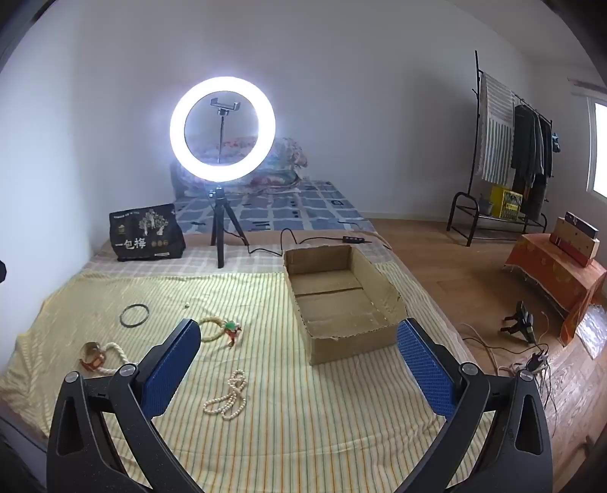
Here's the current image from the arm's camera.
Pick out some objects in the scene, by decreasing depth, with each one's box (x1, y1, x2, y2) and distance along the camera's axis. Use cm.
- floral pillow: [171, 137, 307, 198], 126.7 cm
- black plastic bag: [109, 204, 186, 261], 56.5 cm
- ring light: [170, 77, 275, 182], 44.1 cm
- cardboard box: [285, 245, 407, 365], 43.2 cm
- pearl necklace: [203, 369, 247, 421], 28.8 cm

